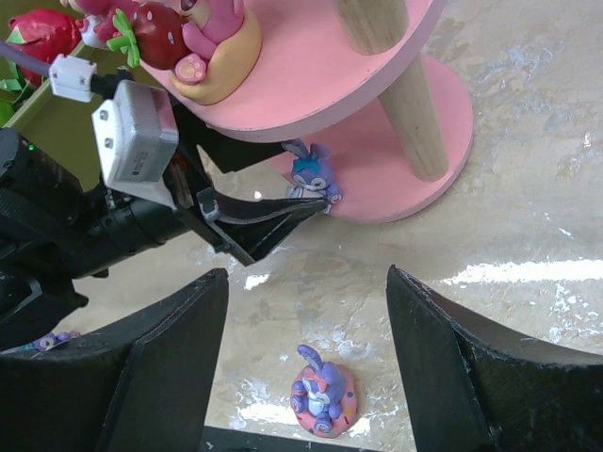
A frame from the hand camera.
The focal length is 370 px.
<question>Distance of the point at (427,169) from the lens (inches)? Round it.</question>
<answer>12 in</answer>
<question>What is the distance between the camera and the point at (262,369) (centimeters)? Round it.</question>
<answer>37 cm</answer>
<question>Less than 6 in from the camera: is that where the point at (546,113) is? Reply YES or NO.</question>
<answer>NO</answer>
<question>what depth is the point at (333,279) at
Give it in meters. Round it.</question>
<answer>0.36 m</answer>
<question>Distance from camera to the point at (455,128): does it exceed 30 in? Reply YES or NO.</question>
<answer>NO</answer>
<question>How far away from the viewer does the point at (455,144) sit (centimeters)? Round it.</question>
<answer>32 cm</answer>
